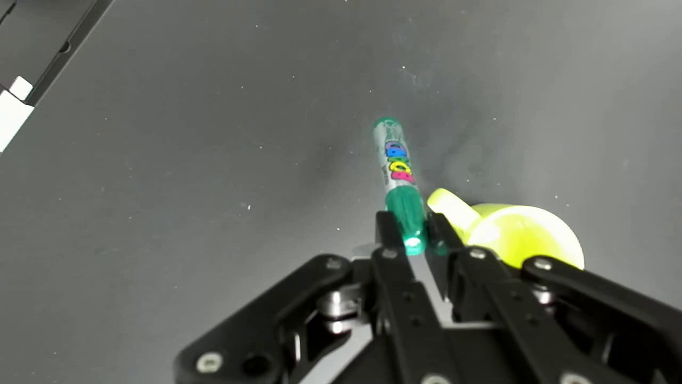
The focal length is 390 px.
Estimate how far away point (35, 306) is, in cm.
43.6
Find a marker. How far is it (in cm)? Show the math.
Position in the image: (403, 198)
Opposite edges: (385, 190), (415, 182)
Apparent span = √((415 - 385)² + (190 - 182)²) = 31 px
Actual span ≈ 1.5 cm
Distance = focal length × actual span / apparent span = 390 × 1.5 / 31 = 18.9 cm
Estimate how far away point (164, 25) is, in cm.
41.5
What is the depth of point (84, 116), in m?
0.426
